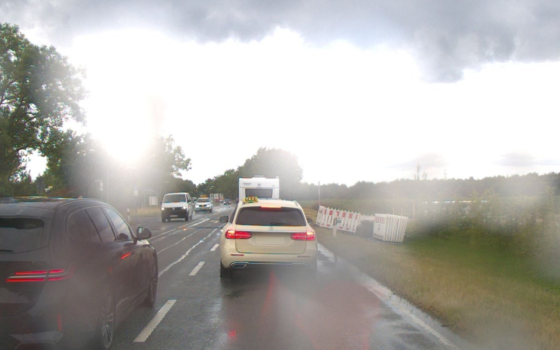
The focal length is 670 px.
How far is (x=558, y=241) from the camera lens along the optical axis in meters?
16.7

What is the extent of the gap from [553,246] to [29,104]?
31.5m

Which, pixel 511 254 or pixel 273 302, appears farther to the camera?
pixel 511 254

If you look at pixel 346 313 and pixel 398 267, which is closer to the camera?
pixel 346 313

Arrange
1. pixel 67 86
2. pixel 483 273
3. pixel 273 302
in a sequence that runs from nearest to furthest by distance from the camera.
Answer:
pixel 273 302 < pixel 483 273 < pixel 67 86

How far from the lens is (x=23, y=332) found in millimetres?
4792

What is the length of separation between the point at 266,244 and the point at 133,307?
4.27 meters

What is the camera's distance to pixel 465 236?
77.6 feet

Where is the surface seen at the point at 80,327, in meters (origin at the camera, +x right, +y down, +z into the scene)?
(-1.50, 1.09, 4.93)

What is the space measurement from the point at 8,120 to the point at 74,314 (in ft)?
115

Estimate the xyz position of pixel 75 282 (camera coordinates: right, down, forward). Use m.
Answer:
(-1.55, 0.77, 5.00)

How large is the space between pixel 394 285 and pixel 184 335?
5.15 meters

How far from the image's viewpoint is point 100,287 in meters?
4.97

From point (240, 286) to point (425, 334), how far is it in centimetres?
460

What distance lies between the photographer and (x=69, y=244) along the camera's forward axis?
16.3 feet

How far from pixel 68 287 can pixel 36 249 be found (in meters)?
0.35

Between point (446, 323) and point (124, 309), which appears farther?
point (446, 323)

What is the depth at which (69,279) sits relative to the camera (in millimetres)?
4940

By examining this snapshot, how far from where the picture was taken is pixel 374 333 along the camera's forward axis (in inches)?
303

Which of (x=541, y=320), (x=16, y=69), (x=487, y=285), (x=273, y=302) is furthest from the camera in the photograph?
(x=16, y=69)

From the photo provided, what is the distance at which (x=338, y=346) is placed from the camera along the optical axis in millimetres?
6955

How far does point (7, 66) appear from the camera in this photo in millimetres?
40799

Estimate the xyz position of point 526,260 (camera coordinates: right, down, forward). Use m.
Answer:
(6.45, 2.13, 17.51)
